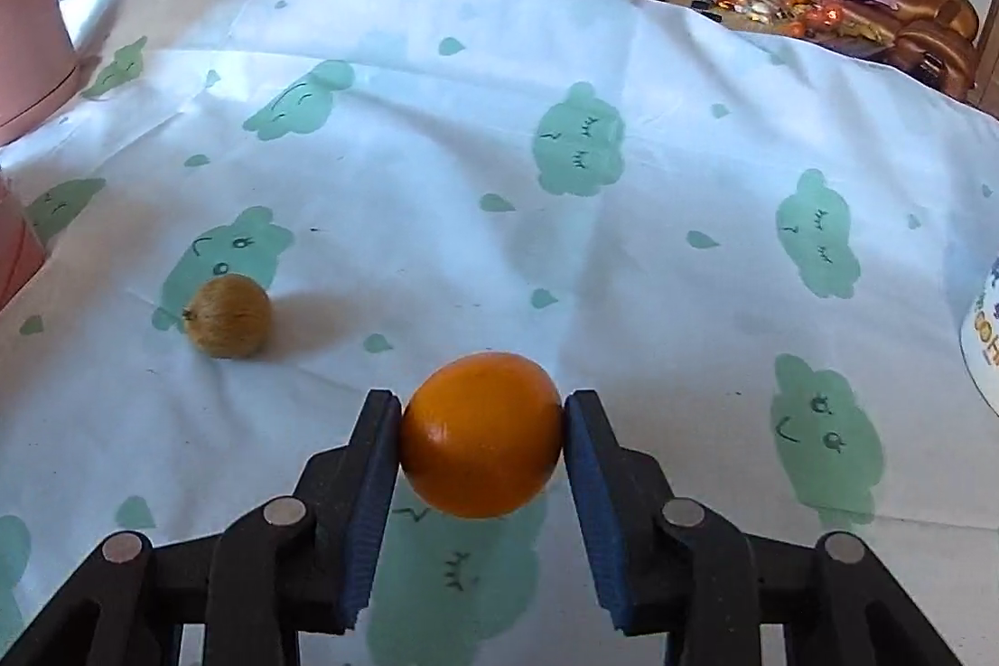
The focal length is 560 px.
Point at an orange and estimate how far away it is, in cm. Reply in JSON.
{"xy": [479, 435], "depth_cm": 10.6}
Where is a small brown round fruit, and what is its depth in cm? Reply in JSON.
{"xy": [228, 314], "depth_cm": 15.2}
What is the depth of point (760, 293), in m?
0.192
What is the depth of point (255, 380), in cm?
15.7
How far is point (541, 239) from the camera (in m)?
0.204
